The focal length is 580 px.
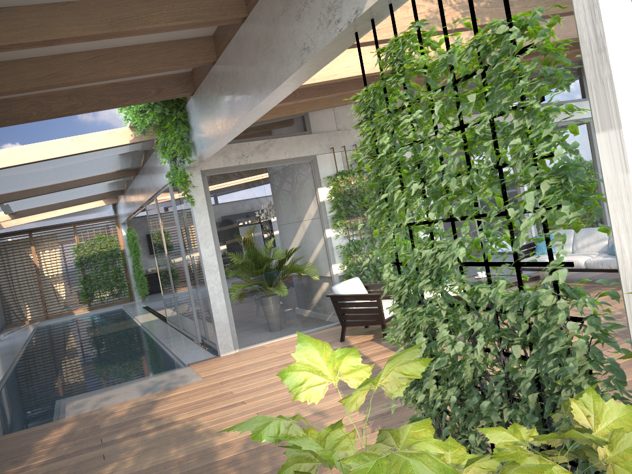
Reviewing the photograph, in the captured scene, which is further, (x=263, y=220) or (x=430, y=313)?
(x=263, y=220)

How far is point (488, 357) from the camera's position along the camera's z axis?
9.18ft

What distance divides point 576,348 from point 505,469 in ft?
4.17

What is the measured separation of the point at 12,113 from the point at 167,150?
2.21 metres

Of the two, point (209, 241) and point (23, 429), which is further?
point (209, 241)

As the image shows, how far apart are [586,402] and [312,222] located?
760 centimetres

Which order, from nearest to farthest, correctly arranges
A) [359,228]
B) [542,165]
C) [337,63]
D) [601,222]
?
[542,165]
[359,228]
[337,63]
[601,222]

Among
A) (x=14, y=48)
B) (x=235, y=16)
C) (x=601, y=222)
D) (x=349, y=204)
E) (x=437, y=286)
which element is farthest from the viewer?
(x=601, y=222)

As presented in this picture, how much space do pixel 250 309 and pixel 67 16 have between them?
509 centimetres

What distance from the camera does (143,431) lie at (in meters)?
5.45

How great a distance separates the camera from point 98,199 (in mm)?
16804

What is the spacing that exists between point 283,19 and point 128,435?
397 centimetres

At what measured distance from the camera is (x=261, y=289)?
336 inches

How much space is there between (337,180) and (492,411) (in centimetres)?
636

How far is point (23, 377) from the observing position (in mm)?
9963

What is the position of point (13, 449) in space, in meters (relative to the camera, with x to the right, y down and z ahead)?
(-2.95, 2.07, 5.65)

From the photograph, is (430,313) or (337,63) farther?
(337,63)

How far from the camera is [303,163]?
29.1 ft

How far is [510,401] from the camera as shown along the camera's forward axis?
8.85 ft

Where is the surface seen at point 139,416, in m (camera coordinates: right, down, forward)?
(-1.82, 1.85, 5.99)

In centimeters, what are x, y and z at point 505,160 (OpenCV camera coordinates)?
(81, -33, 248)

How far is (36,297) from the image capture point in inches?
787

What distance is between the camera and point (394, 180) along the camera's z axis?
3.07 metres
